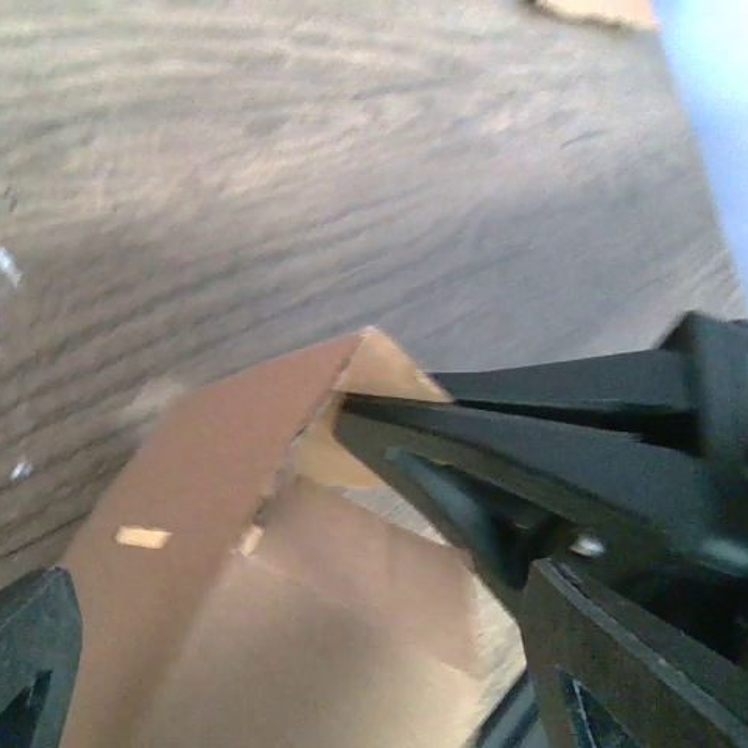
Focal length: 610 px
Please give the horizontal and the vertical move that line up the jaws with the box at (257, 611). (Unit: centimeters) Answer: 0.8 to the left, 1.5 down
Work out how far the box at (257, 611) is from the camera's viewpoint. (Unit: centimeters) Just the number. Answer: 11.3
